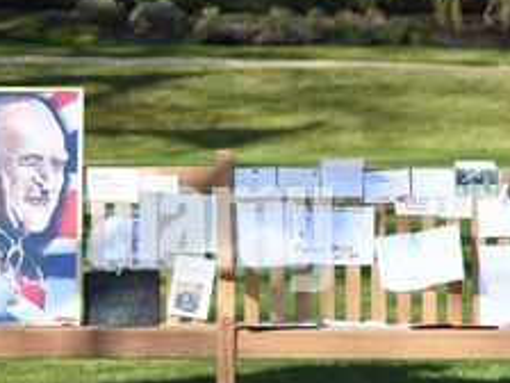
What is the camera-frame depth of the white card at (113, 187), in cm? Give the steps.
Opposite edges: (85, 184), (141, 185)
True size parallel to the image plane ≈ 20.3 cm
Size in pixels = √((141 − 85)² + (185 − 184)²) = 56 px
Focal length ≈ 2290 px
Depth = focal length × true size / size in pixels = 2290 × 20.3 / 56 = 830.1 cm
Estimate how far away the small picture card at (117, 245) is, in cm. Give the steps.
Opposite edges: (114, 214), (114, 269)
True size parallel to the image plane ≈ 20.2 cm
Size in pixels = 269 − 214 = 55 px
Depth = focal length × true size / size in pixels = 2290 × 20.2 / 55 = 841.1 cm
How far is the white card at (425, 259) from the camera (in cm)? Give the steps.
Opposite edges: (377, 267), (462, 253)
True size parallel to the image plane ≈ 31.7 cm
Size in pixels = √((462 − 377)² + (267 − 253)²) = 86 px
Depth = focal length × true size / size in pixels = 2290 × 31.7 / 86 = 844.1 cm
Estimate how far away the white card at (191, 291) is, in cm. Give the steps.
Opposite edges: (197, 255), (186, 318)
True size parallel to the image plane ≈ 23.2 cm
Size in pixels = √((197 − 186)² + (318 − 255)²) = 64 px
Depth = focal length × true size / size in pixels = 2290 × 23.2 / 64 = 830.1 cm
